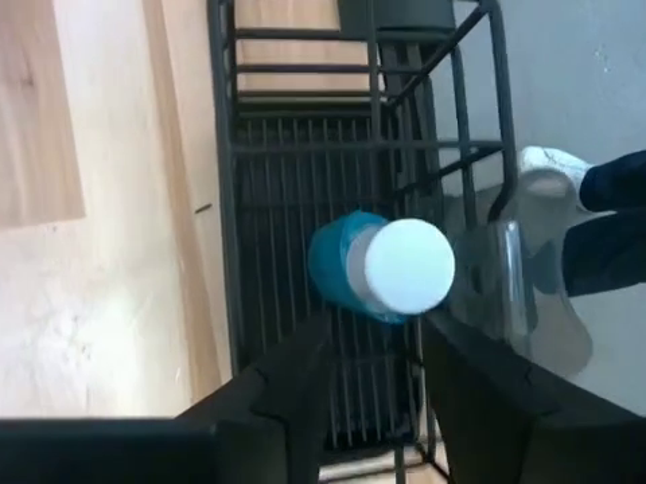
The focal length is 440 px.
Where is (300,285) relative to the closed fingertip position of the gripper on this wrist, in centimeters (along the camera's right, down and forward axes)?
(-2.4, -0.1, 8.1)

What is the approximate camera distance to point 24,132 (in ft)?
0.599

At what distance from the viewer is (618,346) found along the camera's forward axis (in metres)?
1.139

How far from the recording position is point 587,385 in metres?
1.121

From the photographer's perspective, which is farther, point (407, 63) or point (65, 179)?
point (407, 63)

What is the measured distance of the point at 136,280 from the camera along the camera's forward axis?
7.35 inches

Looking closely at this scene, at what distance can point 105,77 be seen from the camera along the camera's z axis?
0.620ft

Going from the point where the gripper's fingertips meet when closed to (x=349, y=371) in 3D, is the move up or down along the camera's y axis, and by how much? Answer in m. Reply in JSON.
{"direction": "down", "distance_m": 0.037}

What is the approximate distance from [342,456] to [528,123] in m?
1.166

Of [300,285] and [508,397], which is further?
[300,285]

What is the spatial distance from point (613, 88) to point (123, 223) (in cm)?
141.0

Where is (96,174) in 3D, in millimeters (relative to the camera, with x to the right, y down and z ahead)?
(-95, -28, 186)

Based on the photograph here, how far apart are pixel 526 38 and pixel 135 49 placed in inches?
48.99

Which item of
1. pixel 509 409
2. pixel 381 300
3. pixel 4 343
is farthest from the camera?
pixel 4 343

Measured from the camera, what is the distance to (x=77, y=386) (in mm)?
180

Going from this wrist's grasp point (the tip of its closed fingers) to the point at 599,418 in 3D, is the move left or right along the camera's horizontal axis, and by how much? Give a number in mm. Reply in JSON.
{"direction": "right", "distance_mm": 21}

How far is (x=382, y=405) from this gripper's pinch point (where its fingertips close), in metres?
0.098

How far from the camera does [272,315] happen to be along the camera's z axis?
0.187m

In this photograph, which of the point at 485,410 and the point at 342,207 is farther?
the point at 342,207

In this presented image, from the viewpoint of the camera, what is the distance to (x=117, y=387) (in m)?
0.183

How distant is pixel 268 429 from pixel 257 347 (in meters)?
0.141

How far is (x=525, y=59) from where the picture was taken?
1.150 meters

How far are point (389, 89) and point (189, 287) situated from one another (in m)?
0.128

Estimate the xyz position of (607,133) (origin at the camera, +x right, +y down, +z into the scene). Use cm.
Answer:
(79.1, -30.1, 117.1)

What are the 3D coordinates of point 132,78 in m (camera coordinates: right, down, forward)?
(-0.082, -0.070, 0.191)

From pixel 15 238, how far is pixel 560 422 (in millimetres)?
201

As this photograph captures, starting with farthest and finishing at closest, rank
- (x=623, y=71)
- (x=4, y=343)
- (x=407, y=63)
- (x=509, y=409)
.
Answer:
(x=623, y=71) > (x=407, y=63) > (x=4, y=343) > (x=509, y=409)
